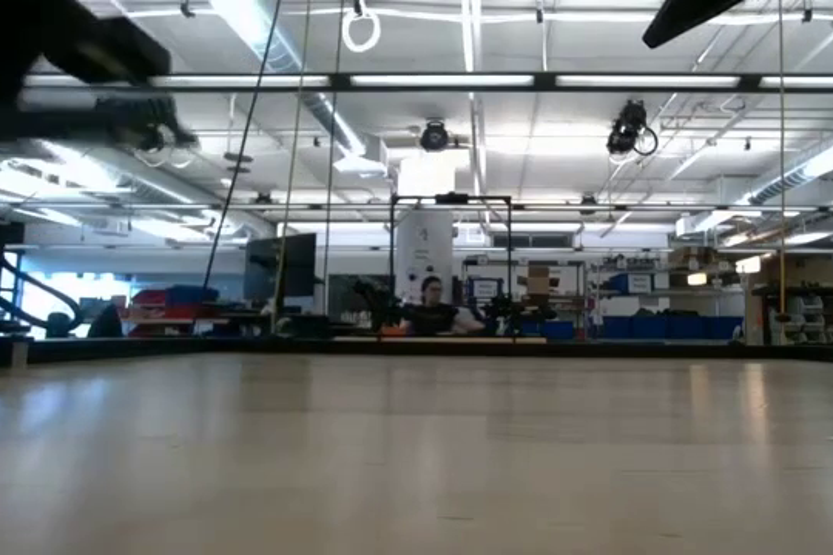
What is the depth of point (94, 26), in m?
0.272
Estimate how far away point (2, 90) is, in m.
0.223
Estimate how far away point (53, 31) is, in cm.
23.7
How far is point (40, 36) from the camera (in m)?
0.234
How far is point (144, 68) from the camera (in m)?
0.308
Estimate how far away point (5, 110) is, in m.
0.224
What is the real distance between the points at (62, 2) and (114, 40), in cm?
4.2
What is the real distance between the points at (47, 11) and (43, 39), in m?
0.013
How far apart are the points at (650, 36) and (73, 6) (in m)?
0.331
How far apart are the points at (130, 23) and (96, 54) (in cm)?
3.2
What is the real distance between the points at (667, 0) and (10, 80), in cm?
36.2
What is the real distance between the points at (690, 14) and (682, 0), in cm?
0.9
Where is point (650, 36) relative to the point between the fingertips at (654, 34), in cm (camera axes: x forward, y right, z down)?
1.7, 0.3, -0.7
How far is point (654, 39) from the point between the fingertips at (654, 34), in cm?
1.9
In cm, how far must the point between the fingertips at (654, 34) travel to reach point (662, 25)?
2.3
